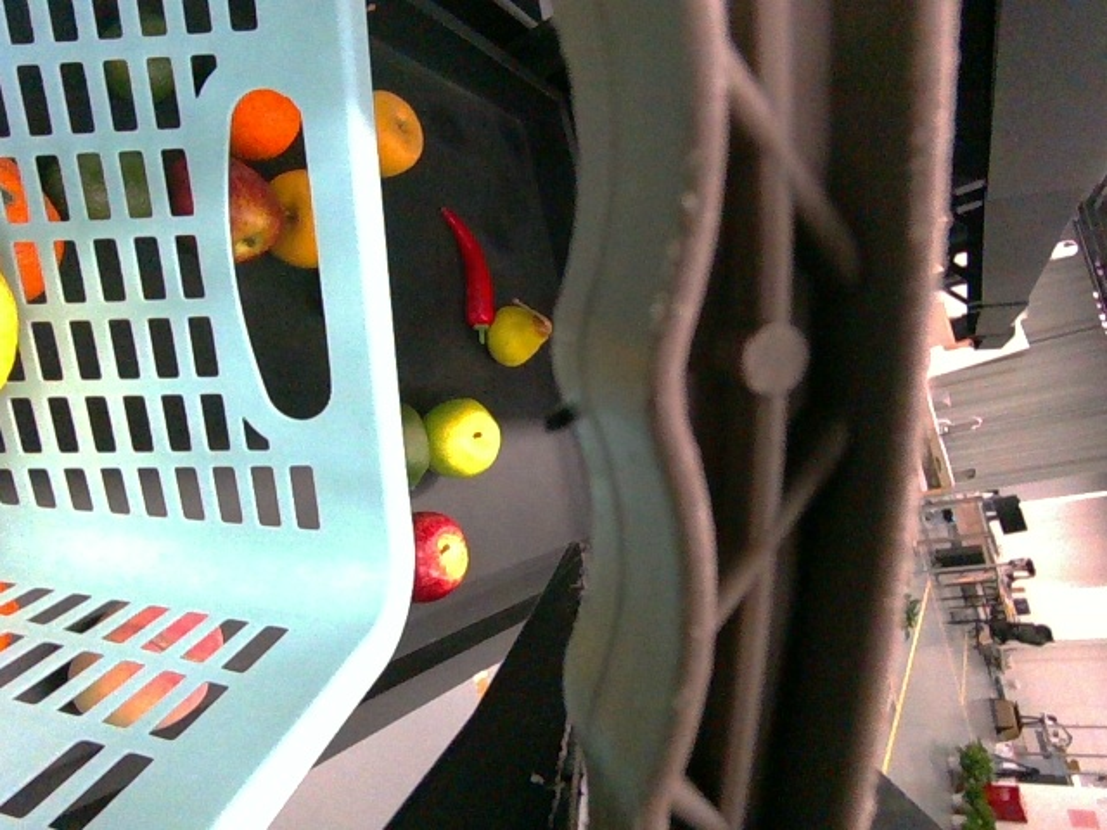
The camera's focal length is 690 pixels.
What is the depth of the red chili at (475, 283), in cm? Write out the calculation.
Real size ≈ 13.3 cm
Endpoints: (460, 218), (486, 329)
Size in pixels = sqrt((486 - 460)^2 + (329 - 218)^2) = 114 px
Depth = focal length * real size / size in pixels = 690 * 13.3 / 114 = 80.5 cm
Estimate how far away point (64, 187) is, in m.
0.215
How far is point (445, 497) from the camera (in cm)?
67.1
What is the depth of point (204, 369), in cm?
24.7
